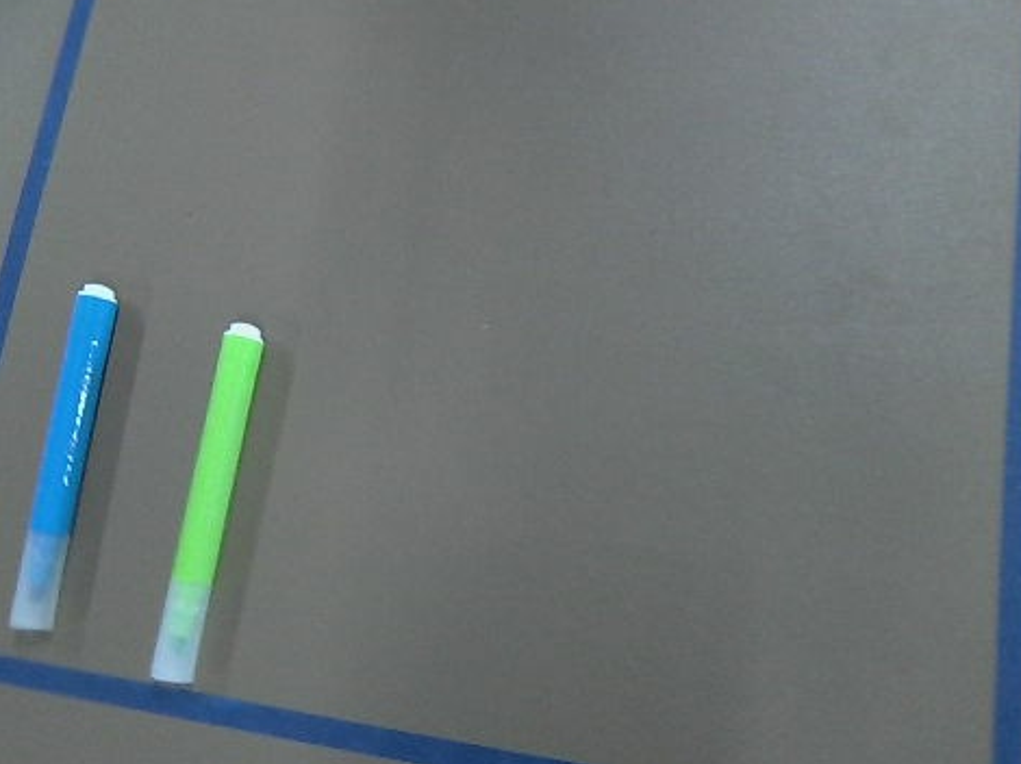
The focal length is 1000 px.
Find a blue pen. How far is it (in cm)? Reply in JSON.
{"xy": [96, 307], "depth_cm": 39.9}
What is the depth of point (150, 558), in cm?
38.4
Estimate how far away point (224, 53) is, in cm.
43.2
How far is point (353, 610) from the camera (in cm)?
36.8
